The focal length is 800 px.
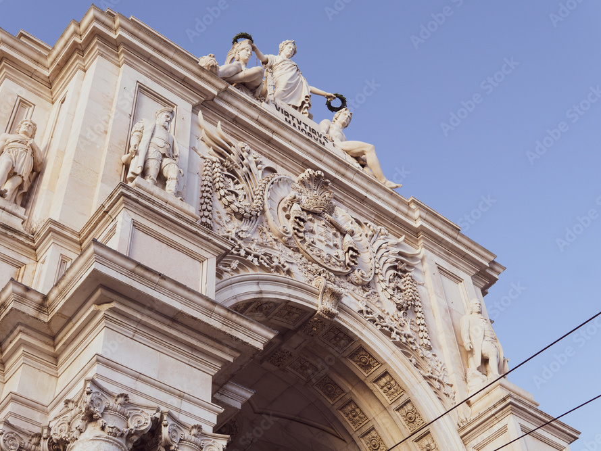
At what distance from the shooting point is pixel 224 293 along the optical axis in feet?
38.6

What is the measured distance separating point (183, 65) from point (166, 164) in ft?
10.4

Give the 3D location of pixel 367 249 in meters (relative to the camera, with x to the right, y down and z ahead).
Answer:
(1.27, 0.46, 15.25)

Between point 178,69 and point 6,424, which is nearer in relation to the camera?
point 6,424

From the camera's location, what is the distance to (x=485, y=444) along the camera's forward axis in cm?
1340

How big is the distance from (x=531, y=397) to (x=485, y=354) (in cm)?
110

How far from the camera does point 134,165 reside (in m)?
11.7

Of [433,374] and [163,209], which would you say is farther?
[433,374]

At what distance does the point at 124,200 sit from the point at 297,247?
4.30m

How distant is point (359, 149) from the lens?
58.6 feet

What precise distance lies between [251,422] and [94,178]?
6.30 meters

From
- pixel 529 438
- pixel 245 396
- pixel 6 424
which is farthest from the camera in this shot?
pixel 529 438

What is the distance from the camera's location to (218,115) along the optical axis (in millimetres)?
14676

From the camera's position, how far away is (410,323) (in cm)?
1492

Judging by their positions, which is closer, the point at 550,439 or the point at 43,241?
the point at 43,241

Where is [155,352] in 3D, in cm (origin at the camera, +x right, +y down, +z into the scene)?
(-165, 144, 910)

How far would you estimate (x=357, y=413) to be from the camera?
1442 centimetres

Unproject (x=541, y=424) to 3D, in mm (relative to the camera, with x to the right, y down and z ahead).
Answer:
(4099, 3387, 13658)

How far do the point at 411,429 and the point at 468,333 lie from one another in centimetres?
258

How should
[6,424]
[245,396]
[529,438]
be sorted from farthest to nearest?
[529,438], [245,396], [6,424]

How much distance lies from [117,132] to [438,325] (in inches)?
278

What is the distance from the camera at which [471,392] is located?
14.4 metres

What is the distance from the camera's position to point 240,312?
12516 millimetres
